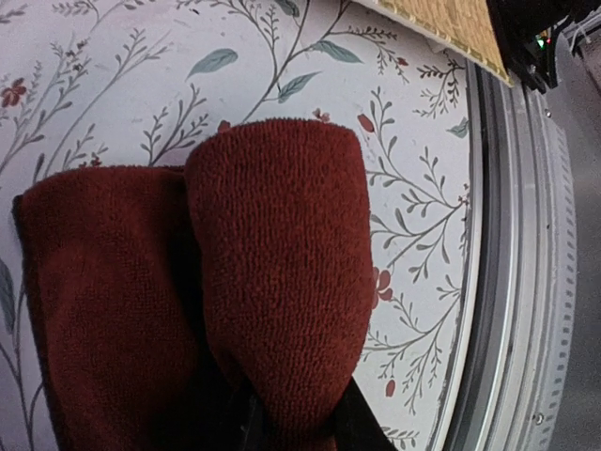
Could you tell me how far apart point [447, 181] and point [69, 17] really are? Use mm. approx. 217mm
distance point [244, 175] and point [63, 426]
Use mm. approx. 112mm
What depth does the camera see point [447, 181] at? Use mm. approx. 166mm
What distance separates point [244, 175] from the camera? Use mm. approx. 75mm
